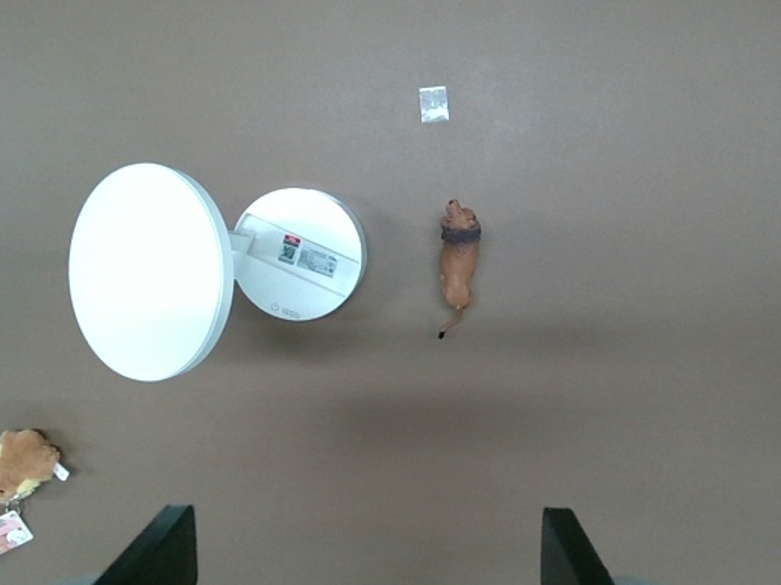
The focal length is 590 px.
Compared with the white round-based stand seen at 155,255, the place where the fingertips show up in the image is lower.
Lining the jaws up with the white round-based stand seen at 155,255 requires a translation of 125 mm to the left and 72 mm up.
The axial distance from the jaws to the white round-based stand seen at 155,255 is 156 mm.
